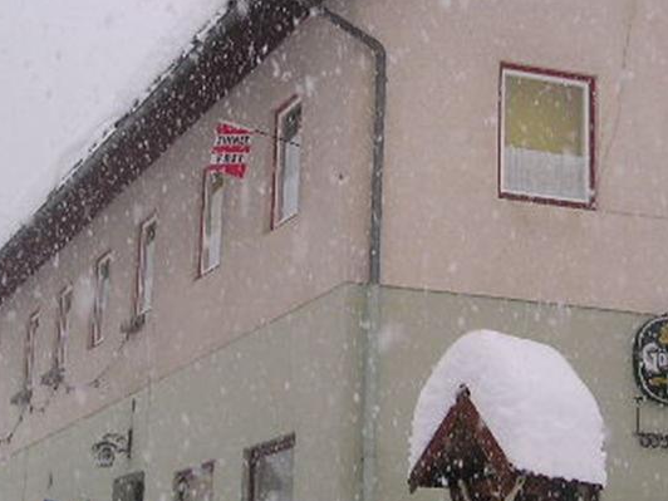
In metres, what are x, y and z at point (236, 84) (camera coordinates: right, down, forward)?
(-0.95, -1.63, 15.01)

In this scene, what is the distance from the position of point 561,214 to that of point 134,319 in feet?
21.4

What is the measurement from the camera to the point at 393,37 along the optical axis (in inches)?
475

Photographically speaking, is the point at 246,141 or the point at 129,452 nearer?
the point at 246,141

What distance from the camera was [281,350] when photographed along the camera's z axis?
42.0 ft

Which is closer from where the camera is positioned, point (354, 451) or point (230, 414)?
point (354, 451)

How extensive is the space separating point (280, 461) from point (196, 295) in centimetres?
305

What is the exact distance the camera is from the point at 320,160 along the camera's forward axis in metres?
12.4

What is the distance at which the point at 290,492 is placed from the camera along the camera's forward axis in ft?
41.1

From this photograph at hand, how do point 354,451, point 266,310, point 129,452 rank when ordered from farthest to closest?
point 129,452, point 266,310, point 354,451

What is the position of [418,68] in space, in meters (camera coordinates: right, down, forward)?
(0.68, -1.45, 12.12)

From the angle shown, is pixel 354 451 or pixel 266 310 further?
pixel 266 310

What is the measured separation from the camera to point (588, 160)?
12.5 meters

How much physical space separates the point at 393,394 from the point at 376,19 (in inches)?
118

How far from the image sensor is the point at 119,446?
1702 cm

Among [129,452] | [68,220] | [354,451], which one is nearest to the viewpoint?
[354,451]

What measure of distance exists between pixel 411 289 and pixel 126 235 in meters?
7.36

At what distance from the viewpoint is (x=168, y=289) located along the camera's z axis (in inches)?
644

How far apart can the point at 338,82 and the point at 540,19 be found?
1815mm

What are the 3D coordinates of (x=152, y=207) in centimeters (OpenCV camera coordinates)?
(-205, -49, 1742)

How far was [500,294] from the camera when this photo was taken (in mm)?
11928

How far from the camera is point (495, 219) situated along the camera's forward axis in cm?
1204

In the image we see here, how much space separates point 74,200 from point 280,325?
287 inches
